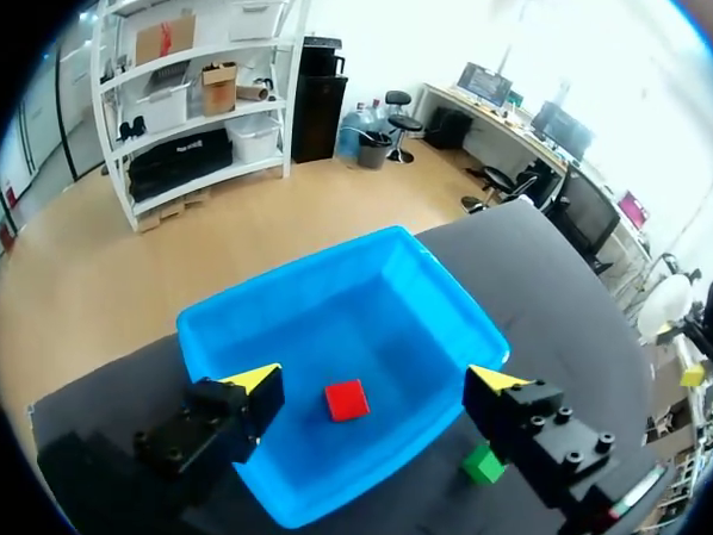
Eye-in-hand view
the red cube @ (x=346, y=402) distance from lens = 172 millimeters
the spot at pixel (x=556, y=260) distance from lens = 411 millimeters
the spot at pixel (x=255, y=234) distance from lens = 1255 millimeters
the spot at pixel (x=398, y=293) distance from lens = 281 millimeters
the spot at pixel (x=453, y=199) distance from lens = 1851 millimeters
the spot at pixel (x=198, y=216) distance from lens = 1263 millimeters
